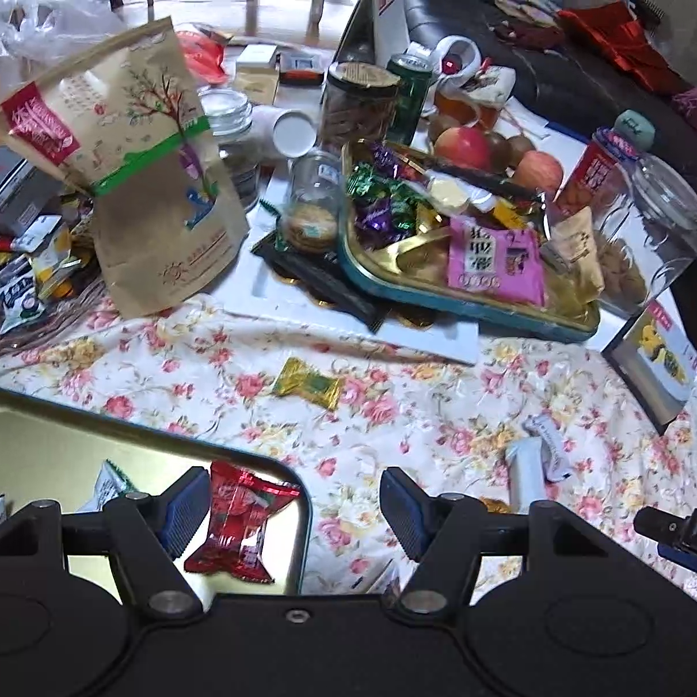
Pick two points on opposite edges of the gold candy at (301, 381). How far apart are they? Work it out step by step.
Physical span: about 5.0 cm
Edge pixels: (279, 374), (340, 393)
Apparent span = sqrt((340 - 279)^2 + (393 - 374)^2) = 64 px
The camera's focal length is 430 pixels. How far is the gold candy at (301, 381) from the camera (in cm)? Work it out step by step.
Depth = focal length * physical span / apparent span = 430 * 5.0 / 64 = 33.6 cm
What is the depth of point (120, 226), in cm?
29.7
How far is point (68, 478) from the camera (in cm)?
28.8
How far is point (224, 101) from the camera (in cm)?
33.6
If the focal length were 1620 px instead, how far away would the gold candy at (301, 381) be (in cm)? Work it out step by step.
Depth = focal length * physical span / apparent span = 1620 * 5.0 / 64 = 126.6 cm
